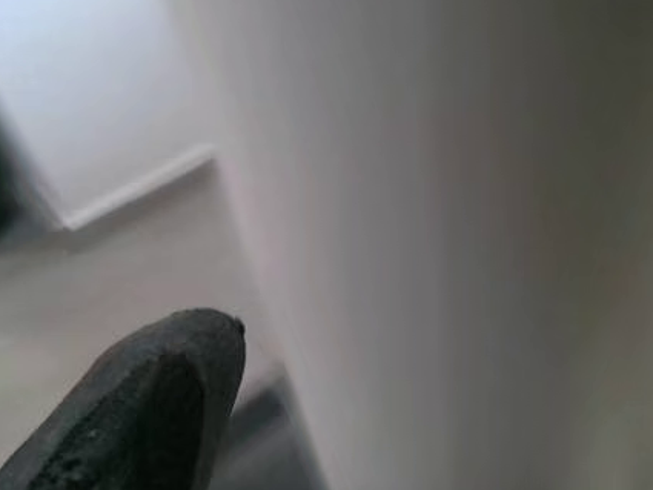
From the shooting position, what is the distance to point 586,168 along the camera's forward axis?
3.8cm

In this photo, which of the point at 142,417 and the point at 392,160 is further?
the point at 142,417

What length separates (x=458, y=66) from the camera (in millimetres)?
36

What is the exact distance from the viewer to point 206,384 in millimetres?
83

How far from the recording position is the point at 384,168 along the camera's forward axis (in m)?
0.040

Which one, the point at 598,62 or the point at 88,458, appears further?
the point at 88,458

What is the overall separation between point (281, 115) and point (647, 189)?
0.025m

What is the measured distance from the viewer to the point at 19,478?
6.3 cm

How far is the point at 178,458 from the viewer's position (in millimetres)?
76

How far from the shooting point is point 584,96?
0.117ft

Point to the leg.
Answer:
(474,228)

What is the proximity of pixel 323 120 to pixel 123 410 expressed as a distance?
0.045 meters

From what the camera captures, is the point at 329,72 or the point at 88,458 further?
the point at 88,458

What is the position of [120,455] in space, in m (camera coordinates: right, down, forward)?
(-0.021, 0.022, 0.067)

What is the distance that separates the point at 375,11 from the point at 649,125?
1.8cm

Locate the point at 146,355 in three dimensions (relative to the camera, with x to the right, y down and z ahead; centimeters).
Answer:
(-2.2, 1.4, 7.9)

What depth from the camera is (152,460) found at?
7.1 centimetres
